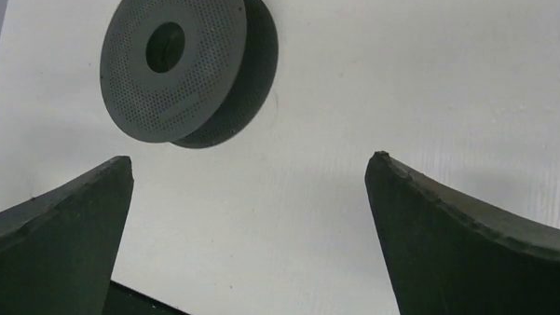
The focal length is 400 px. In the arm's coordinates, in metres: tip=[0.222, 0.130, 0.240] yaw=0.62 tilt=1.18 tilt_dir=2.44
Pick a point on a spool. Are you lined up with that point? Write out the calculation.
Spool: at (137, 71)
Spot straight below the gripper: (393, 184)
Error right in the image ≈ -0.239 m
Error up in the image ≈ 0.123 m
Image right, in the arm's axes = (cos(yaw), sin(yaw)) = (cos(0.62), sin(0.62)) = (0.814, 0.581)
Image up, in the arm's axes = (-sin(yaw), cos(yaw)) = (-0.581, 0.814)
Move = error right × image right + error up × image up = -0.239 × (0.814, 0.581) + 0.123 × (-0.581, 0.814) = (-0.266, -0.039) m
New position = tip + move = (0.222, 0.130) + (-0.266, -0.039) = (-0.044, 0.091) m
Length of the move = √((-0.266)² + (-0.039)²) = 0.269 m
Lined up (within 0.02 m)? 0.269 ≥ 0.02, so no
